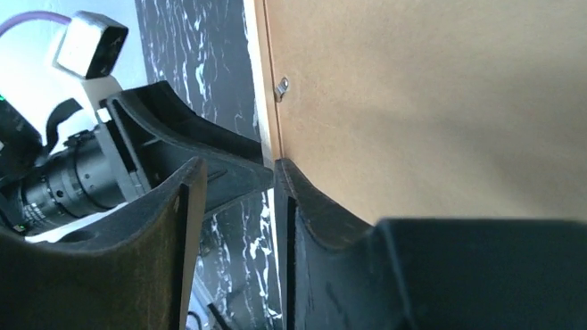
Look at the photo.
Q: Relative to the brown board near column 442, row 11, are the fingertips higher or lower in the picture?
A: Lower.
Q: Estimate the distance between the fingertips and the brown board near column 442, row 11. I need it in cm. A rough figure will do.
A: About 10 centimeters.
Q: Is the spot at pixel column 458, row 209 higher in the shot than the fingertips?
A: No.
